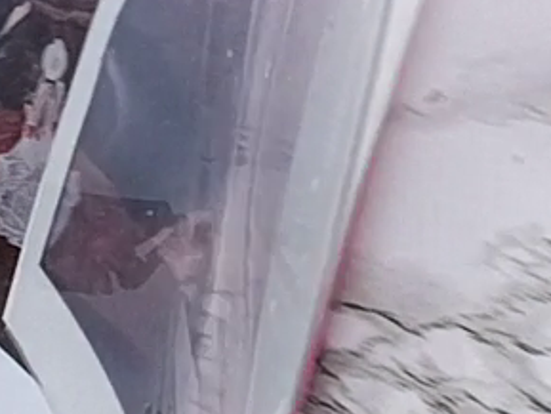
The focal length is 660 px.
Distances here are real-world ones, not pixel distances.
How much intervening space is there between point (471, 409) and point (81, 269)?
0.194 meters

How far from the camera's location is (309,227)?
20.6cm

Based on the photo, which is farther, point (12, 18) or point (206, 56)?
point (12, 18)

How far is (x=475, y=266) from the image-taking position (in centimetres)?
18.6

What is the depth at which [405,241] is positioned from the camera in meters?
0.202

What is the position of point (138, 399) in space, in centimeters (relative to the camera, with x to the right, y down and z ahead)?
(-5.8, 8.2, 26.8)

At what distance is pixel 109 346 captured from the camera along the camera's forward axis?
11.15 inches

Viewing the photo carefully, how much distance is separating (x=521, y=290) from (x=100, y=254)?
0.189m

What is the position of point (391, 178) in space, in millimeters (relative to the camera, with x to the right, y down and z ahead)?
(37, -9, 206)

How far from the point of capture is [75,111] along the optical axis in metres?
0.316

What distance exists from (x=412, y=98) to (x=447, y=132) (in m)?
0.017

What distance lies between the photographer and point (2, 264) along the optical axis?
0.357 m

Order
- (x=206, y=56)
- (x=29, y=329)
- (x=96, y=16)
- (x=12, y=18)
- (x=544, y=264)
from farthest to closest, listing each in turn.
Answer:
(x=12, y=18) > (x=29, y=329) > (x=96, y=16) > (x=206, y=56) > (x=544, y=264)

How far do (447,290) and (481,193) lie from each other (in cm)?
3.0

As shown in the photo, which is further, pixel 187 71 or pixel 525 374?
pixel 187 71

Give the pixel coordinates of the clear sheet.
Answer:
(233, 111)

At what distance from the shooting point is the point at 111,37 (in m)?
0.301

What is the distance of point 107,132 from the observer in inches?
11.64
